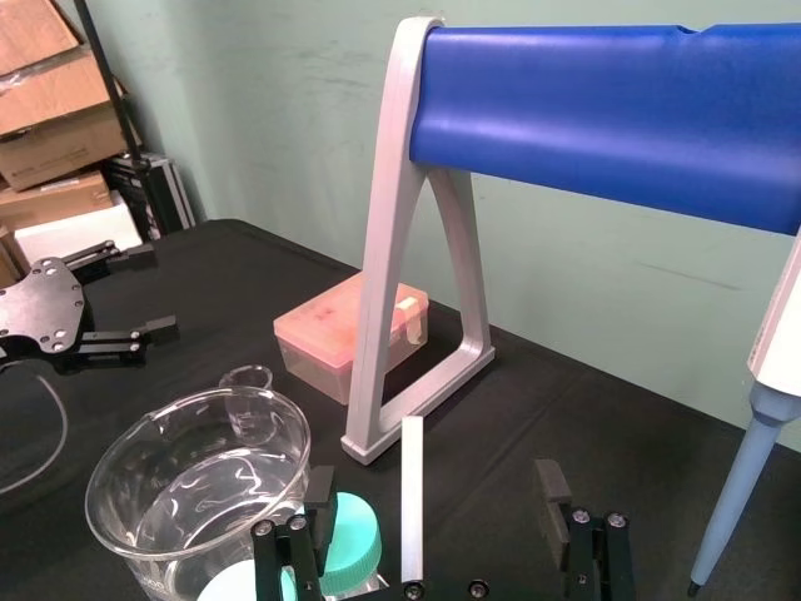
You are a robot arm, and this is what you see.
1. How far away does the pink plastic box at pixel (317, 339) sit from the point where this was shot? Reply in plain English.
The depth of the pink plastic box at pixel (317, 339) is 40.0 cm.
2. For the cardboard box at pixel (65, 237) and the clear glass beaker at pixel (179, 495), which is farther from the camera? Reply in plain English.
Seen from the camera, of the cardboard box at pixel (65, 237) and the clear glass beaker at pixel (179, 495) the further one is the cardboard box.
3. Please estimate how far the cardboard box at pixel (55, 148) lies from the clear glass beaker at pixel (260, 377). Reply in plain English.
The distance from the cardboard box at pixel (55, 148) to the clear glass beaker at pixel (260, 377) is 148.1 cm.
